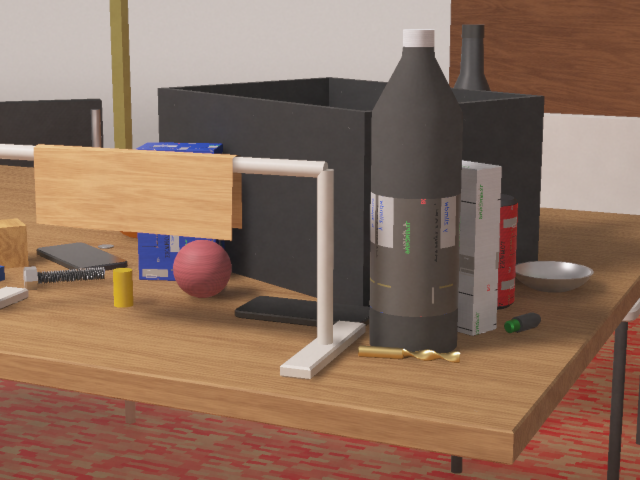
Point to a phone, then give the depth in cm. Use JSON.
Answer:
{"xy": [81, 257], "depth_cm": 154.1}

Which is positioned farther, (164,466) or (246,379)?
(164,466)

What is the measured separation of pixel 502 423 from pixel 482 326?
26.0cm

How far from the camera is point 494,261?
4.036ft

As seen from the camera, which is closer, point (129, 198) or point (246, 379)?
point (246, 379)

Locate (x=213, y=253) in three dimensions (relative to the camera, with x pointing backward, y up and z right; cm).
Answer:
(-134.7, -1.5, -12.0)

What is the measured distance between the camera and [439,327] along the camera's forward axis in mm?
1158

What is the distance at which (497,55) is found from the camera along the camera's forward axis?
19.384 ft

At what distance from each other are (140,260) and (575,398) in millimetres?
2274

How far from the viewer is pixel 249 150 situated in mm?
1434

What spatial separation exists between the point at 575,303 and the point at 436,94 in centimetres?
36.1

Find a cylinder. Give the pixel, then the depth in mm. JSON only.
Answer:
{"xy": [123, 287], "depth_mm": 1328}

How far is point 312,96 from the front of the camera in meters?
1.73

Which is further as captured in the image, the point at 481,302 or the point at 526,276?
the point at 526,276

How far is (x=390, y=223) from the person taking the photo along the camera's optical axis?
1.14 metres

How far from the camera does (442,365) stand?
1.13 metres

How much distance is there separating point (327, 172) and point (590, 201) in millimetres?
2059

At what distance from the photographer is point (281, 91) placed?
1.69 m

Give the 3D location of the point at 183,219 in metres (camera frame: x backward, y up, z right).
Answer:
(-1.174, 0.020, -0.134)
